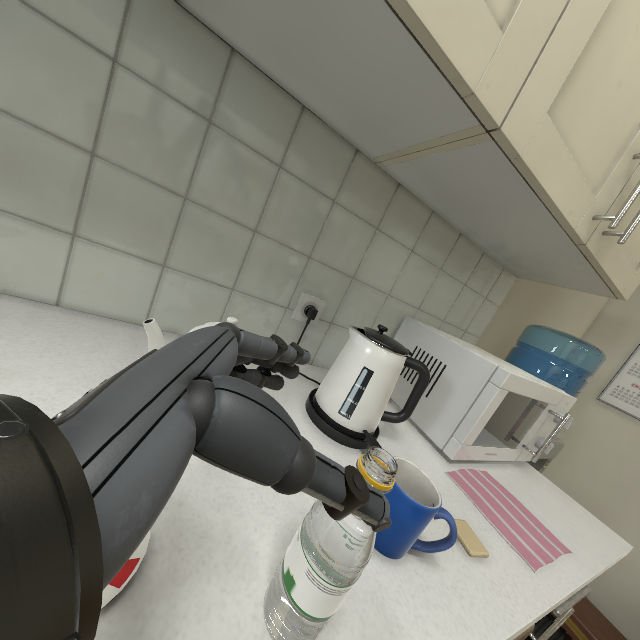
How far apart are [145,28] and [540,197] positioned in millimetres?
755

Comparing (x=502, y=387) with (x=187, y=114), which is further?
(x=502, y=387)

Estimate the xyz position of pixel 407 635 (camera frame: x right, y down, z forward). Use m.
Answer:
(0.091, 0.330, 0.263)

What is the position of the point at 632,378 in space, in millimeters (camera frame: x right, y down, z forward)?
(1596, 299, 1286)

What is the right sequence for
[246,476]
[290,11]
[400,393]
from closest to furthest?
[246,476]
[290,11]
[400,393]

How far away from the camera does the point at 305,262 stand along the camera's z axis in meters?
0.68

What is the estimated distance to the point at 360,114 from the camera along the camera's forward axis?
19.06 inches

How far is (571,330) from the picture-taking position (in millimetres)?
1416

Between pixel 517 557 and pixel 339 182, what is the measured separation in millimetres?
832

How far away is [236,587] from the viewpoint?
0.784 ft

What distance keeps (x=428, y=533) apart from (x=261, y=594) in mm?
285

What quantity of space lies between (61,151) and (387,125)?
582 millimetres

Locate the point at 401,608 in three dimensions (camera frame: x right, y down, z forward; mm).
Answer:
(92, 325, 284)

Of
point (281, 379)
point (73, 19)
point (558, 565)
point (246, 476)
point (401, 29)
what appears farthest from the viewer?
point (558, 565)

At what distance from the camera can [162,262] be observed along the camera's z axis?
0.55m

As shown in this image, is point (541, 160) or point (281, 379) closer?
point (281, 379)

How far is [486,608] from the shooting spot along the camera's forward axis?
32.7 cm

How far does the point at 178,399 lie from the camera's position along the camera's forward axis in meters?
0.07

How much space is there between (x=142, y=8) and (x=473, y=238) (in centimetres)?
93.4

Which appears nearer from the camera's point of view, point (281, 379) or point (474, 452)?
point (281, 379)

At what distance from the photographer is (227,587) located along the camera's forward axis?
9.30 inches

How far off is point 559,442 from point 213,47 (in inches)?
65.31

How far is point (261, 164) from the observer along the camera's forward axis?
55.4cm
